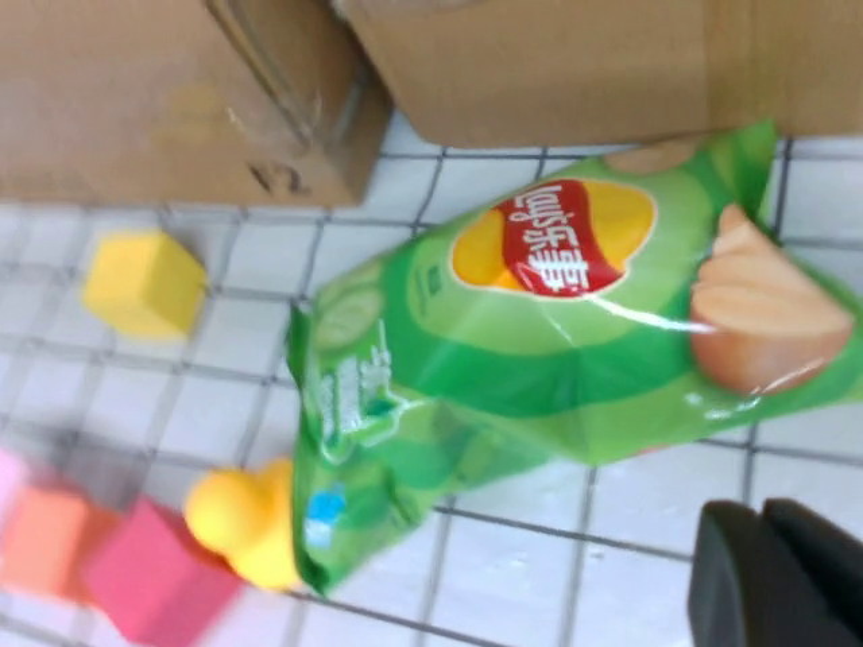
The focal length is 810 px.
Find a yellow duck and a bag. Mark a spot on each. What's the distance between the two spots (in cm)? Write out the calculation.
Yellow duck: at (237, 511), depth ~ 28.5 cm
Bag: at (603, 316), depth ~ 22.2 cm
Difference in the image plane ~ 13.2 cm
Depth difference = 28.5 - 22.2 = 6.3 cm
Distance = sqrt(difference in the image plane**2 + depth difference**2) = sqrt(13.2**2 + 6.3**2) = 14.6 cm
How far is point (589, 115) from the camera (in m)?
0.316
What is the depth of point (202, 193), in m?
0.408
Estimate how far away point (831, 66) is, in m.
0.264
